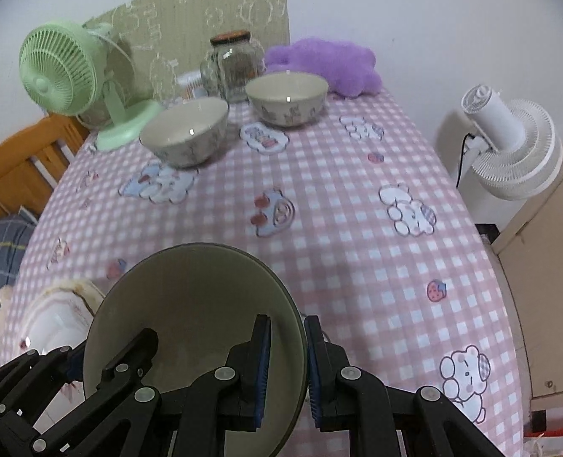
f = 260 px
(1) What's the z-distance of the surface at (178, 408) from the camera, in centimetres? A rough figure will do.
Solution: The depth is 6 cm.
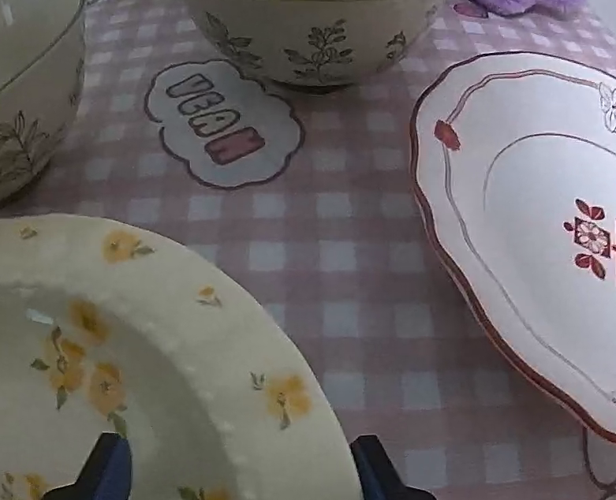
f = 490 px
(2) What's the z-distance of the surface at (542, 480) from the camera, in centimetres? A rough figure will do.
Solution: The depth is 13 cm.
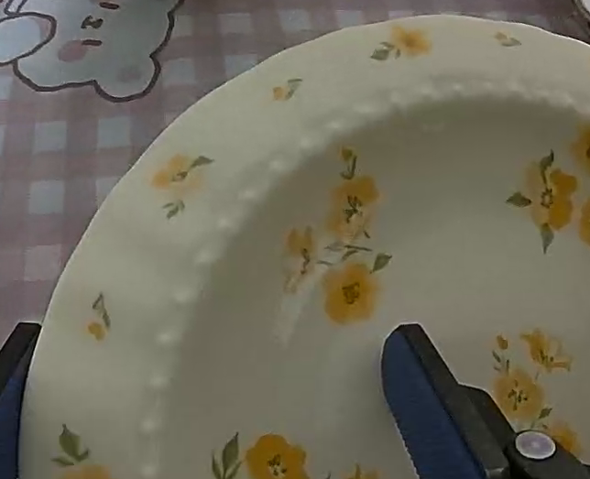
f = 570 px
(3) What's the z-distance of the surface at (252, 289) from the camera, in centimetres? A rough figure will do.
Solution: The depth is 11 cm.
